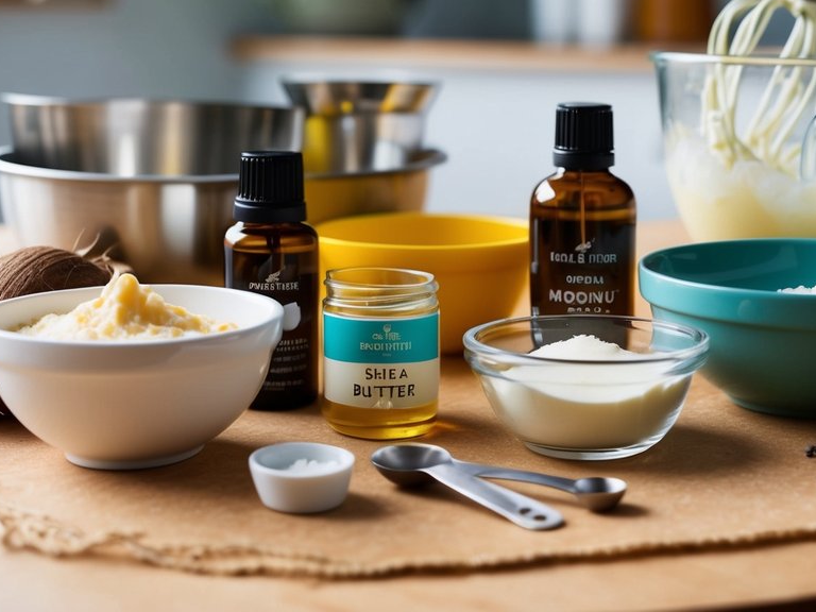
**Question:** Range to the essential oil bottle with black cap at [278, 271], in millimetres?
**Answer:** ~930 mm

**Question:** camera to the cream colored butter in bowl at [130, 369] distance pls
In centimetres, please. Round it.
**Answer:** ~83 cm

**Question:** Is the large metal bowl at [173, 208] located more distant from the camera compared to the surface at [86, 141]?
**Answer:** no

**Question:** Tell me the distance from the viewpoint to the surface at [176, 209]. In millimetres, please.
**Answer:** ~1046 mm

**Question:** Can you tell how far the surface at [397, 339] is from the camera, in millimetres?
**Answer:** ~906 mm

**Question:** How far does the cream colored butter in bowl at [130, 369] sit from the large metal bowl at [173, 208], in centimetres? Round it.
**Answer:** ~23 cm

